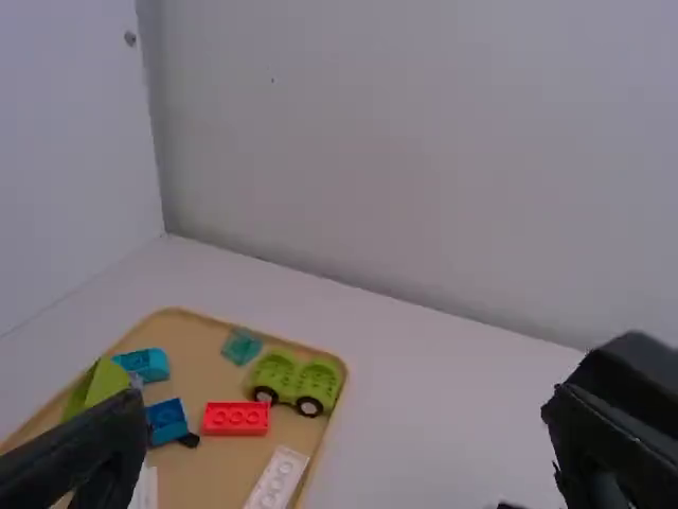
> Left or right: where is the teal-blue block @ (149, 363) relative to the jaws?
(A) left (B) right
(A)
> would 20cm of forward travel leave the gripper short of the teal-blue block @ (149, 363)
(A) No (B) Yes
(B)
